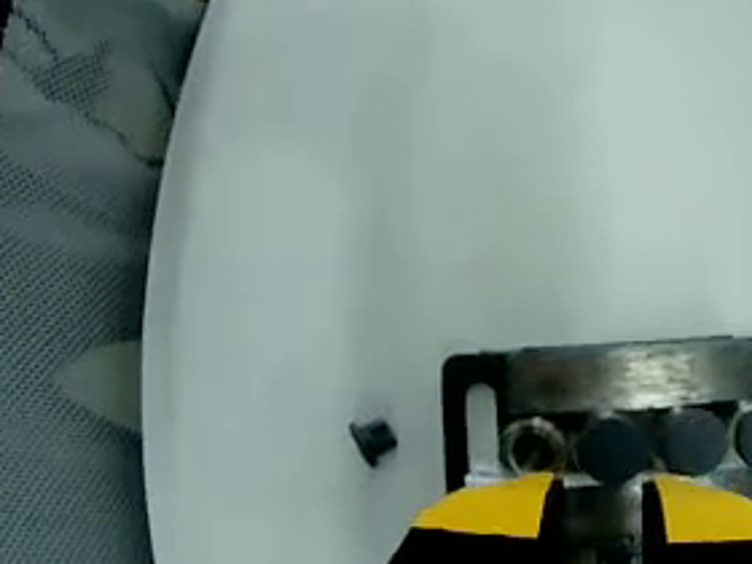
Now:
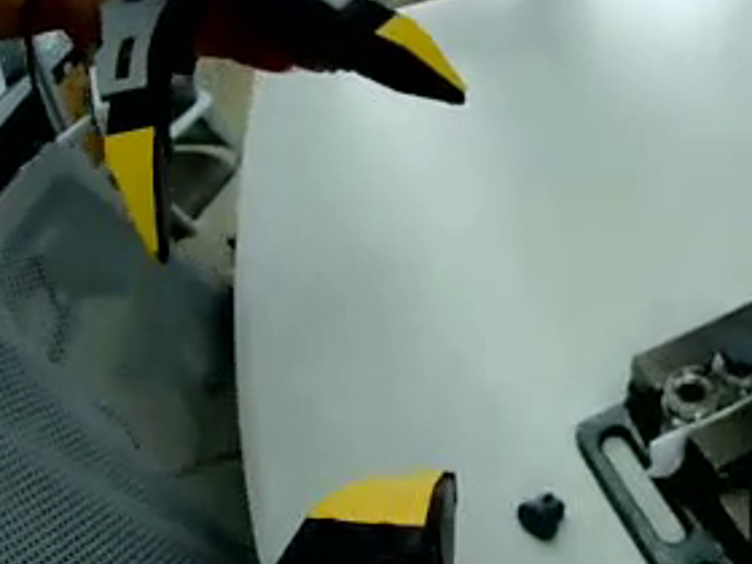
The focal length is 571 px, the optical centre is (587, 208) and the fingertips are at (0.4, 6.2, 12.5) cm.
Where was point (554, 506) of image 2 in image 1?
[385, 439]
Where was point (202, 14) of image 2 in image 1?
out of view
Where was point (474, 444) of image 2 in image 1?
[344, 330]
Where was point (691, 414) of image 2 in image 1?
[517, 473]
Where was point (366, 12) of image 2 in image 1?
out of view
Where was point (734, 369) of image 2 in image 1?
[590, 463]
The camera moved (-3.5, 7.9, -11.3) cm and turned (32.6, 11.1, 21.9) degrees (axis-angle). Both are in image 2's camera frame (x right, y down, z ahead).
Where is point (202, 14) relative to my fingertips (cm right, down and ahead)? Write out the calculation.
In image 1: out of view, so can't triangulate
Depth by eye ≈ 21.5 cm
Right of the camera ≈ -18.3 cm
Down from the camera ≈ -9.2 cm
Offset = (right, down, depth) - fingertips = (-18.3, -9.2, 21.5) - (0.4, 6.2, 12.5) = (-18.7, -15.4, 9.0) cm
Would the fingertips close on that exact spot? no
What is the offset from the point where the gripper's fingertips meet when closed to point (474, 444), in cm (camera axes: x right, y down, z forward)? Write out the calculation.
In image 1: (344, 330)
Lens distortion: significant, but it mostly cancels in the depth
Without the rotation = (344, 330) rotated by (-32.6, -11.1, -21.9) degrees = (231, 1013)
Shift in y = 1013 - 444 = 569 px
Pixels from centre = 1013 - 208 = 805 px
Depth = (focal length · move down - pixels from centre · move ahead) / shift = (571 · 7.9 - 805 · (-11.3)) / 569 = (4510.9 - (-9096.5)) / 569 = 13607.4 / 569 = 23.9 cm
Right of the camera ≈ -5.1 cm
Down from the camera ≈ 10.7 cm
Offset = (right, down, depth) - fingertips = (-5.1, 10.7, 23.9) - (0.4, 6.2, 12.5) = (-5.5, 4.5, 11.4) cm
Would the fingertips close on that exact spot? no
